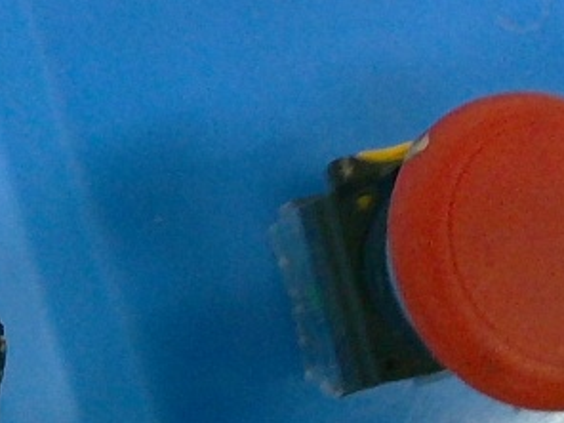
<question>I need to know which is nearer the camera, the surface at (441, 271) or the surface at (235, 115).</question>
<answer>The surface at (441, 271).</answer>
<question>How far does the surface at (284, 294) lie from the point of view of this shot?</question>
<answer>16.0 centimetres.</answer>
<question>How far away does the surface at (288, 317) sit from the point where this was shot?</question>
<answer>15.9 centimetres.</answer>
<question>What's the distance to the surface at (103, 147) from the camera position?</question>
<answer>15.8 centimetres.</answer>
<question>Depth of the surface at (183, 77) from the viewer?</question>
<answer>16.5 centimetres.</answer>
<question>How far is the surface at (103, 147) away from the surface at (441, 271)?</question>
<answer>9.0 centimetres.</answer>
